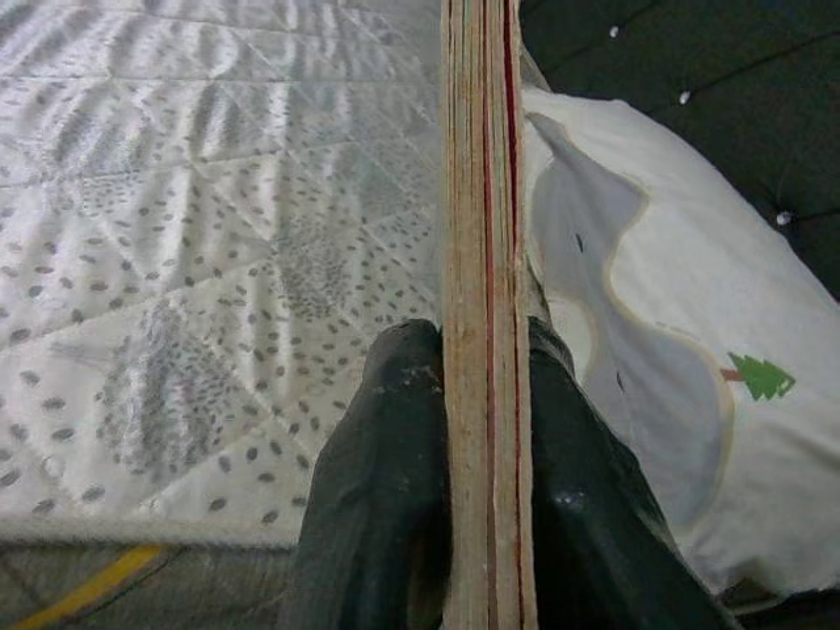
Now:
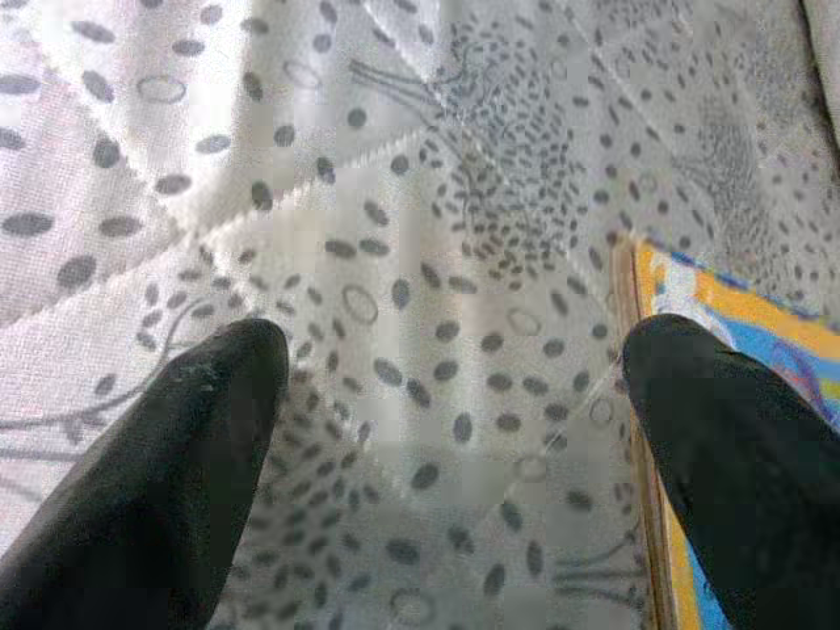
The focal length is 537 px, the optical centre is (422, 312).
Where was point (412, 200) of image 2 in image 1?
[258, 285]
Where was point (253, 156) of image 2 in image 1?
[186, 267]
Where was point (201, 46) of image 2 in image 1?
[165, 229]
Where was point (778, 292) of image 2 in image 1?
hidden
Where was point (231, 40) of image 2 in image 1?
[177, 226]
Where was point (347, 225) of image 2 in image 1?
[226, 293]
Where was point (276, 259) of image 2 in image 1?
[195, 303]
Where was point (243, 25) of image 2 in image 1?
[182, 221]
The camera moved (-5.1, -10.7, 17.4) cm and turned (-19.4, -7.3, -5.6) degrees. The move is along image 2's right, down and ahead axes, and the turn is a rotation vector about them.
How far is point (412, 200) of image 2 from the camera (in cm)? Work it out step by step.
Same point in image 1: (258, 285)
Lens distortion: small
Without the rotation = (258, 285) rotated by (19.4, 7.3, 5.6) degrees = (333, 82)
Parallax in y = 82 - 200 = -118 px
Pixels from centre = 82 - 312 = -230 px
Depth = (focal length * move down - pixels from centre * move ahead) / parallax = (537 * (-10.7) - (-230) * 17.4) / (-118) = (-5745.9 - (-4002)) / (-118) = -1743.9 / (-118) = 14.8 cm
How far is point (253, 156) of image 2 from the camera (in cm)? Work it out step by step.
Same point in image 1: (186, 267)
Lens distortion: small
Without the rotation = (186, 267) rotated by (19.4, 7.3, 5.6) degrees = (261, 56)
Parallax in y = 56 - 156 = -100 px
Pixels from centre = 56 - 312 = -256 px
Depth = (focal length * move down - pixels from centre * move ahead) / parallax = (537 * (-10.7) - (-256) * 17.4) / (-100) = (-5745.9 - (-4454.4)) / (-100) = -1291.5 / (-100) = 12.9 cm
